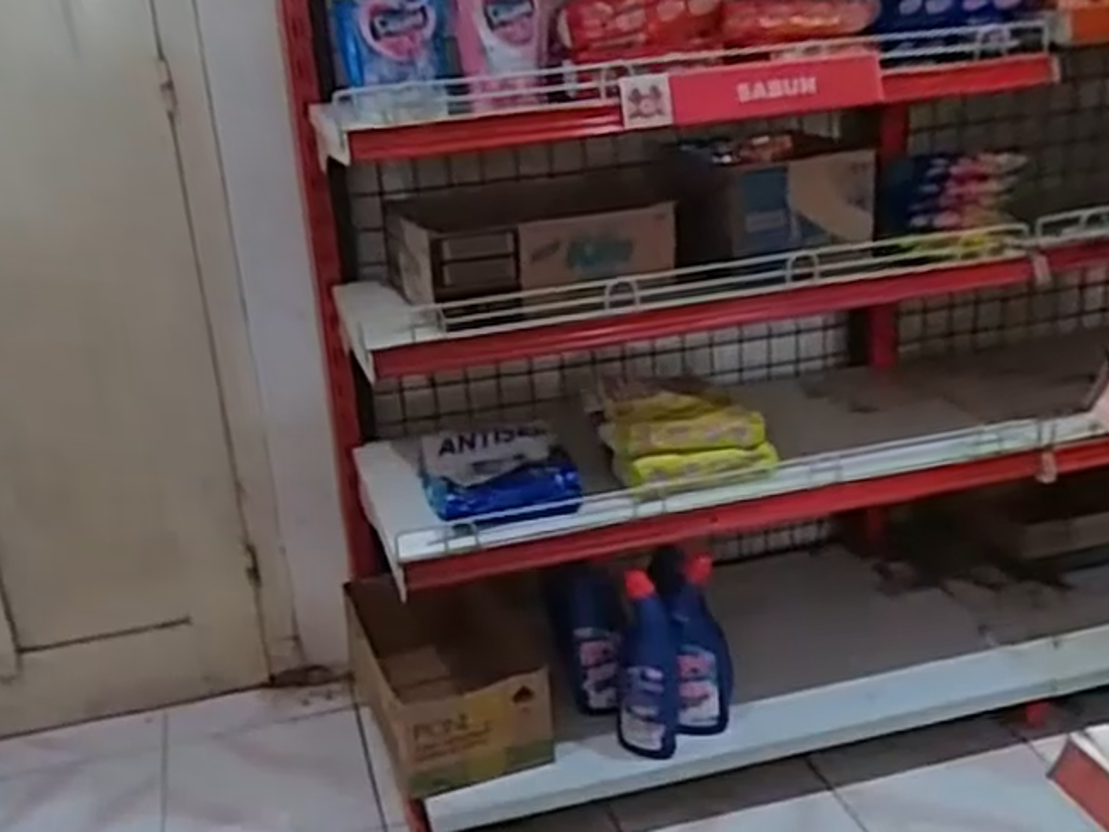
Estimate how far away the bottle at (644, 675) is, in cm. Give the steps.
Edges: (646, 570), (639, 756)
True span ~ 23.1 cm
Span in pixels = sqrt((646 - 639)**2 + (756 - 570)**2) = 186 px
Focal length ~ 1180 px
Distance = focal length * true span / span in pixels = 1180 * 23.1 / 186 = 146.5 cm
